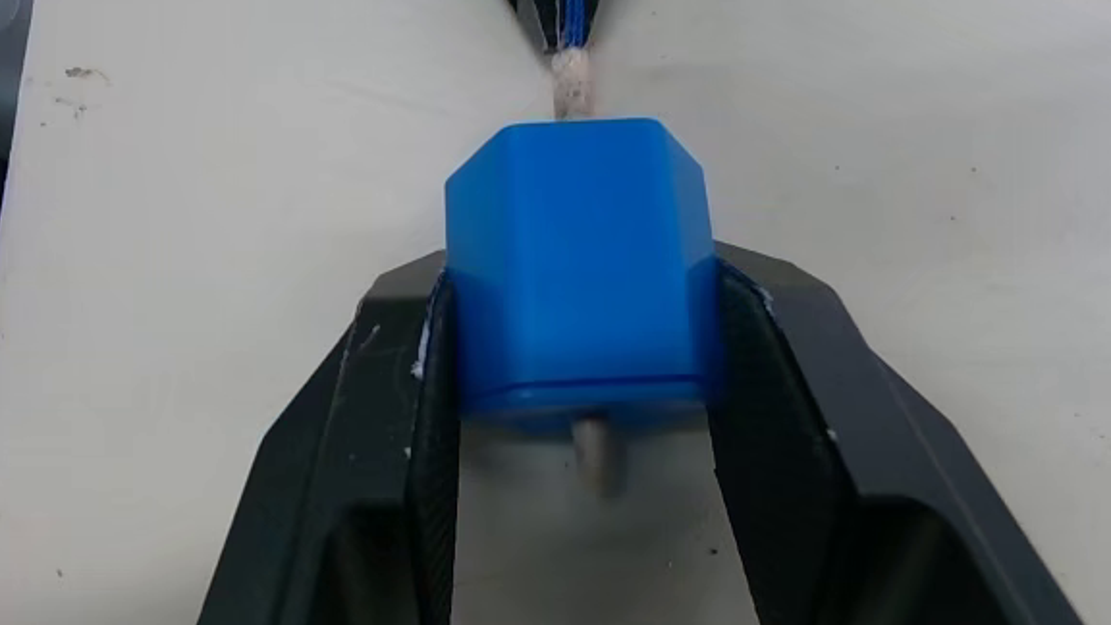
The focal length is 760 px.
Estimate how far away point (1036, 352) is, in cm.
9.2
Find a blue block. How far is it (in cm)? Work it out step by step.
Position in the image: (583, 276)
Edge pixels: (572, 121), (589, 410)
Span in the image = √((589 - 572)² + (410 - 121)²) = 289 px
True span ≈ 3.1 cm
Depth = focal length × true span / span in the image = 760 × 3.1 / 289 = 8.2 cm
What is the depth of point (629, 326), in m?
0.075
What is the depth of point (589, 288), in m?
0.077
